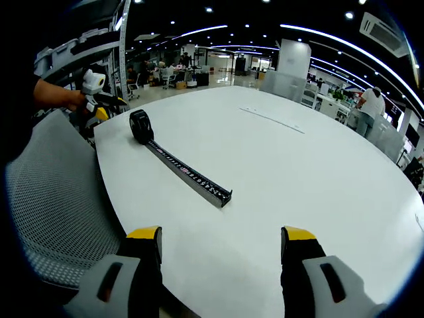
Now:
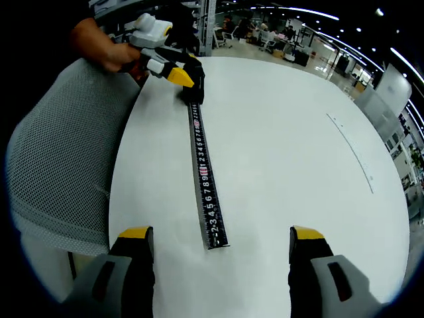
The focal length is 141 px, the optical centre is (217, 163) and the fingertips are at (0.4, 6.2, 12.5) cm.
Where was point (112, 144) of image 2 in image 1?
[94, 187]
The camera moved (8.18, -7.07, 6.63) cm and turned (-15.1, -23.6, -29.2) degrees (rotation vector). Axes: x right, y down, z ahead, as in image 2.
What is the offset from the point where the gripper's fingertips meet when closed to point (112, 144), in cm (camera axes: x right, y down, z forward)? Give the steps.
In image 1: (94, 187)
Lens distortion: too large to triangulate
Depth ~ 22.8 cm
Right of the camera ~ -21.6 cm
Down from the camera ~ -4.0 cm
Offset = (right, down, depth) - fingertips = (-21.6, -4.0, 22.8) - (0.4, 6.2, 12.5) = (-22.0, -10.2, 10.3) cm
Would the fingertips close on that exact spot? no
